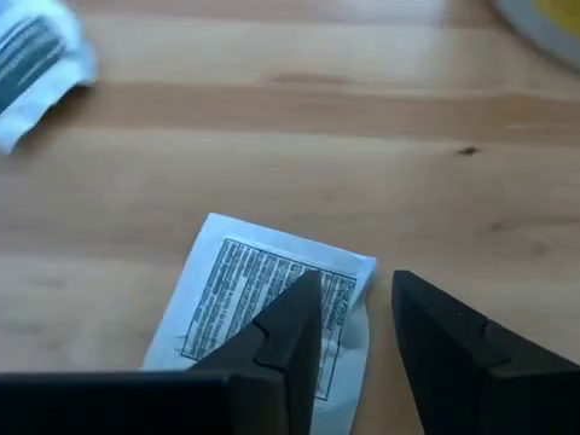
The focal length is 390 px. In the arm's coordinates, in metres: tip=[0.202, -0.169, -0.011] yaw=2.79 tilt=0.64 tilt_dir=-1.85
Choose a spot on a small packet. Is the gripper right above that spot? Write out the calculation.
Small packet: pixel (12, 53)
Spot straight below the gripper: (362, 285)
Offset right in the image ≈ -0.116 m
Offset up in the image ≈ 0.077 m
Image right, in the arm's axes = (cos(yaw), sin(yaw)) = (cos(2.79), sin(2.79)) = (-0.939, 0.344)
Image up, in the arm's axes = (-sin(yaw), cos(yaw)) = (-0.344, -0.939)
Move = offset right · image right + offset up · image up = -0.116 · (-0.939, 0.344) + 0.077 · (-0.344, -0.939) = (0.082, -0.112) m
New position = tip + move = (0.202, -0.169) + (0.082, -0.112) = (0.284, -0.281) m
Distance to move = √(0.082² + (-0.112)²) = 0.139 m
Lined up (within 0.02 m)? 0.139 ≥ 0.02, so no
